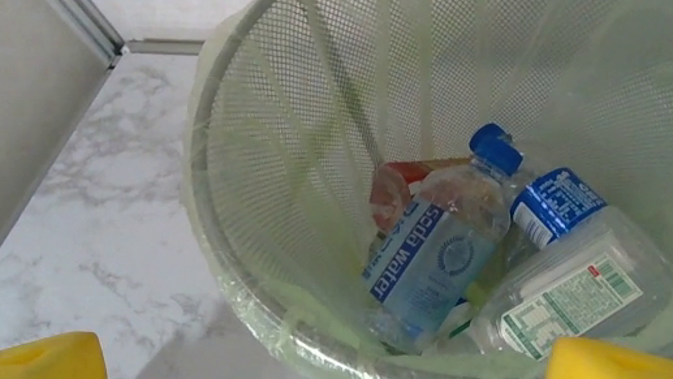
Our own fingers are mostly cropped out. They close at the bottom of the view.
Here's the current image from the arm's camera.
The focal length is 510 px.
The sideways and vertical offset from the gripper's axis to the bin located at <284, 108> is 3 cm to the left and 3 cm down.
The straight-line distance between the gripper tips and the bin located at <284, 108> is 23 cm.
